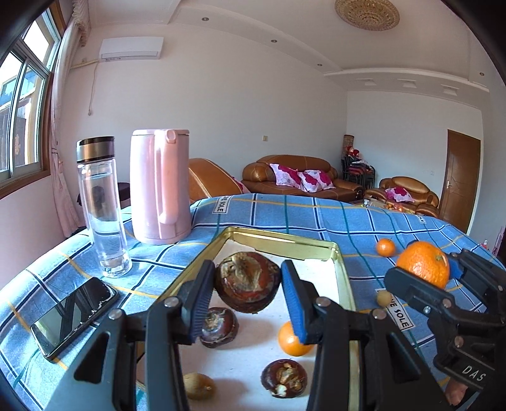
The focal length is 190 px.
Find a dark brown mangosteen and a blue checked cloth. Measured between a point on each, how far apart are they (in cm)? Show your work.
Dark brown mangosteen: at (248, 281), depth ≈ 10.5 cm
Blue checked cloth: at (300, 214), depth ≈ 45.9 cm
Gap in the image plane ≈ 13.5 cm
Depth gap = 45.9 - 10.5 = 35.4 cm
Total distance = √(gap in the image plane² + depth gap²) = √(13.5² + 35.4²) = 37.9 cm
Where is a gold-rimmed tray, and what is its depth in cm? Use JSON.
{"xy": [343, 278], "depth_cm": 22.5}
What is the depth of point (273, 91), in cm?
267.3
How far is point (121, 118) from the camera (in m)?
1.700
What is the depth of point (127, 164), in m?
1.943
